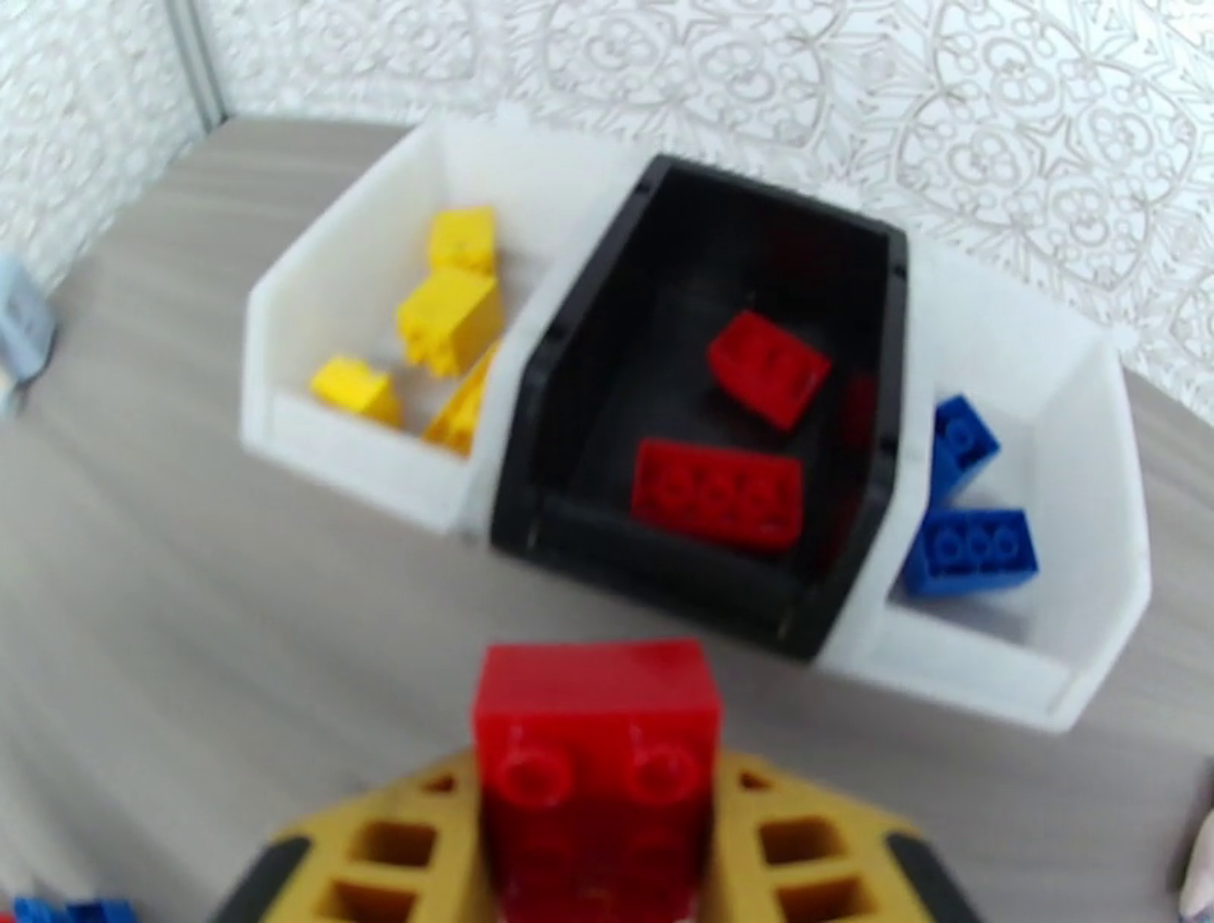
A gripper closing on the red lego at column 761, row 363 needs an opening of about 2 inches.
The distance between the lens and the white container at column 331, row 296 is 10 inches.
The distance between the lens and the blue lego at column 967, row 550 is 9 inches.
